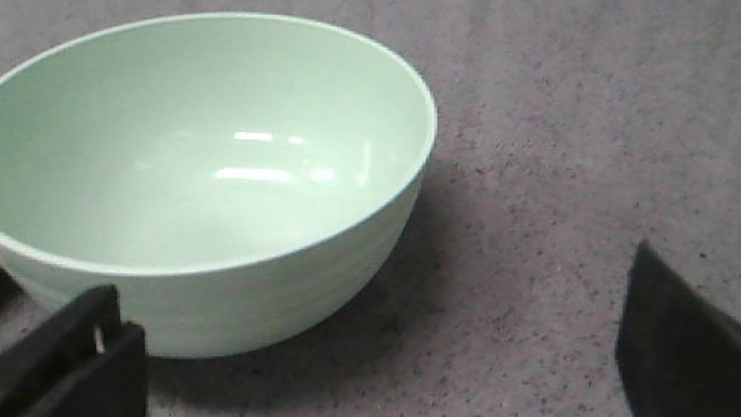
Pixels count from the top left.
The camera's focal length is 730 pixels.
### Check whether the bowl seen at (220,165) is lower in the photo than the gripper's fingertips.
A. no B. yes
A

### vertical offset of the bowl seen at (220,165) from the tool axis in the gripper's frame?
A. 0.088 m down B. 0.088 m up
A

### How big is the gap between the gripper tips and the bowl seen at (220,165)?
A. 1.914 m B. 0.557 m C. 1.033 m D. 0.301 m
D

